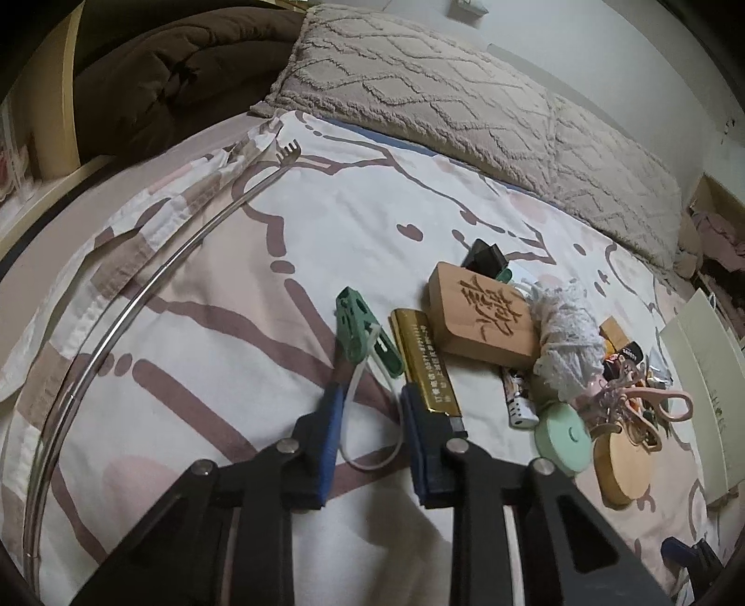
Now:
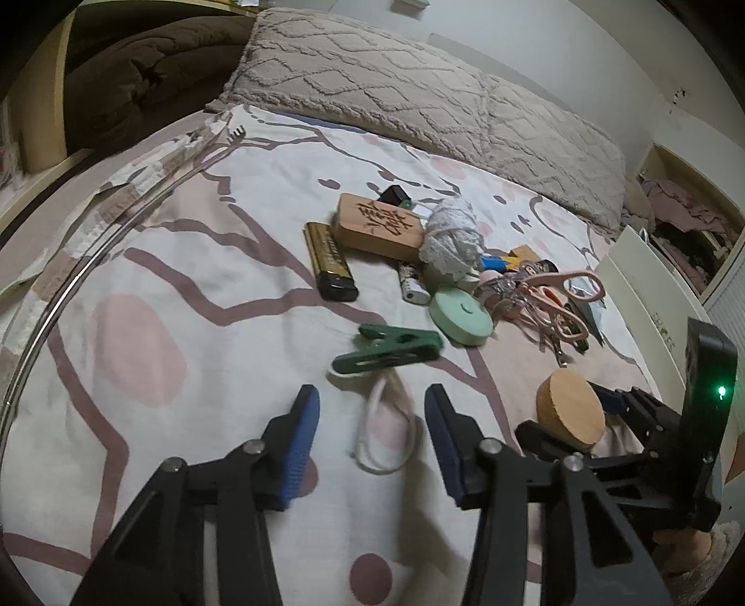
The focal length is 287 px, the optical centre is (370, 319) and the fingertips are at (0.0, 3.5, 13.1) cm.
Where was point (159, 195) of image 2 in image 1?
[183, 247]
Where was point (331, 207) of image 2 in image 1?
[420, 274]
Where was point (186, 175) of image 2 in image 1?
[221, 213]
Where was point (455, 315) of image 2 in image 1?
[562, 447]
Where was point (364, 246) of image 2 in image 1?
[471, 353]
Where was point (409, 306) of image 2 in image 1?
[516, 435]
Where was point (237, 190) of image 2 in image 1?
[294, 246]
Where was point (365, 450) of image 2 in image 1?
out of view
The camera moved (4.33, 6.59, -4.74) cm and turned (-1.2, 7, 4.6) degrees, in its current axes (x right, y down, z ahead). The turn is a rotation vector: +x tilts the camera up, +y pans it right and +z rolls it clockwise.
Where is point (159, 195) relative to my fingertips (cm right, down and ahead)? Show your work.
Same point in image 1: (183, 247)
Lens distortion: too large to triangulate
Estimated depth ≈ 16.6 cm
Right of the camera ≈ -16.8 cm
Down from the camera ≈ -9.9 cm
Offset = (right, down, depth) - fingertips = (-16.8, -9.9, 16.6) - (0.0, 3.5, 13.1) = (-16.8, -13.4, 3.5) cm
Between the fingers? no
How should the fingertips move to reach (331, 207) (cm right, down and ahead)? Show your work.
Same point in image 1: (420, 274)
Lens distortion: too large to triangulate
Estimated depth ≈ 25.1 cm
Right of the camera ≈ -3.6 cm
Down from the camera ≈ -10.5 cm
Offset = (right, down, depth) - fingertips = (-3.6, -10.5, 25.1) - (0.0, 3.5, 13.1) = (-3.6, -14.0, 12.0) cm
Between the fingers? no
